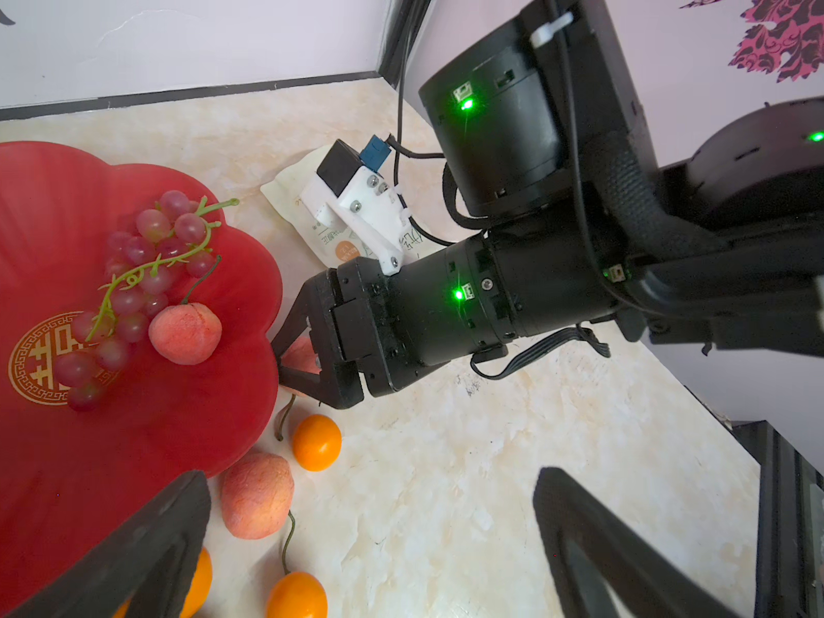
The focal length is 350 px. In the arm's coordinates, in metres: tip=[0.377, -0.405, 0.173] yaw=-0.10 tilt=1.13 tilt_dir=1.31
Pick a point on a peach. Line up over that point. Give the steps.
Peach: pixel (258, 483)
Spot straight below the gripper: (280, 536)
Gap right in the picture ≈ -0.020 m
Gap up in the picture ≈ 0.021 m
Picture right, in the arm's axes = (cos(yaw), sin(yaw)) = (cos(-0.10), sin(-0.10)) = (0.995, -0.100)
Picture up, in the arm's axes = (-sin(yaw), cos(yaw)) = (0.100, 0.995)
Move = gap right × picture right + gap up × picture up = -0.020 × (0.995, -0.100) + 0.021 × (0.100, 0.995) = (-0.018, 0.023) m
Goal = tip + move = (0.377, -0.405) + (-0.018, 0.023) = (0.359, -0.382) m
Distance to move = √((-0.018)² + 0.023²) = 0.029 m
Lined up before moving (within 0.02 m)? 0.029 ≥ 0.02, so no
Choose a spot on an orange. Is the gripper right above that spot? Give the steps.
Orange: pixel (317, 441)
Spot straight below the gripper: (280, 536)
Gap right in the picture ≈ 0.013 m
Gap up in the picture ≈ 0.048 m
Picture right, in the arm's axes = (cos(yaw), sin(yaw)) = (cos(-0.10), sin(-0.10)) = (0.995, -0.100)
Picture up, in the arm's axes = (-sin(yaw), cos(yaw)) = (0.100, 0.995)
Move = gap right × picture right + gap up × picture up = 0.013 × (0.995, -0.100) + 0.048 × (0.100, 0.995) = (0.018, 0.046) m
Goal = tip + move = (0.377, -0.405) + (0.018, 0.046) = (0.395, -0.359) m
Distance to move = √(0.018² + 0.046²) = 0.049 m
Lined up (within 0.02 m)? 0.049 ≥ 0.02, so no
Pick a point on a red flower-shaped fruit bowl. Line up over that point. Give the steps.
Red flower-shaped fruit bowl: pixel (8, 479)
Spot straight below the gripper: (280, 536)
Gap right in the picture ≈ -0.145 m
Gap up in the picture ≈ 0.022 m
Picture right, in the arm's axes = (cos(yaw), sin(yaw)) = (cos(-0.10), sin(-0.10)) = (0.995, -0.100)
Picture up, in the arm's axes = (-sin(yaw), cos(yaw)) = (0.100, 0.995)
Move = gap right × picture right + gap up × picture up = -0.145 × (0.995, -0.100) + 0.022 × (0.100, 0.995) = (-0.142, 0.036) m
Goal = tip + move = (0.377, -0.405) + (-0.142, 0.036) = (0.235, -0.369) m
Distance to move = √((-0.142)² + 0.036²) = 0.146 m
Lined up before moving (within 0.02 m)? 0.146 ≥ 0.02, so no
